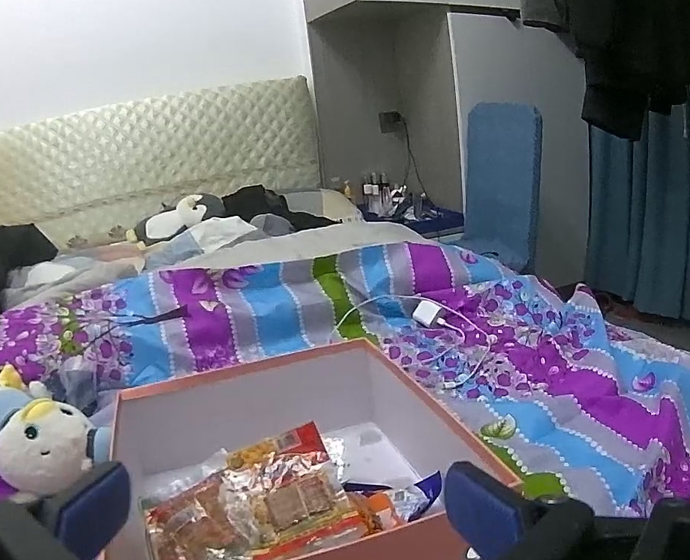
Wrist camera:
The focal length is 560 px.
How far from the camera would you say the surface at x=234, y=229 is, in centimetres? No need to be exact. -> 155 cm
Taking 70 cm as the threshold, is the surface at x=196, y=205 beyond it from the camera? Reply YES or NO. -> YES
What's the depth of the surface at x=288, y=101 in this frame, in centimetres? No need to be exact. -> 221 cm
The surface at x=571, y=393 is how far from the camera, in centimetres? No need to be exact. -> 69 cm
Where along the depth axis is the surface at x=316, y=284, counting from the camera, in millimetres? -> 1011 mm
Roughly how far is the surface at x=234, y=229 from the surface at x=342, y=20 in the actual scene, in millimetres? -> 1150 mm
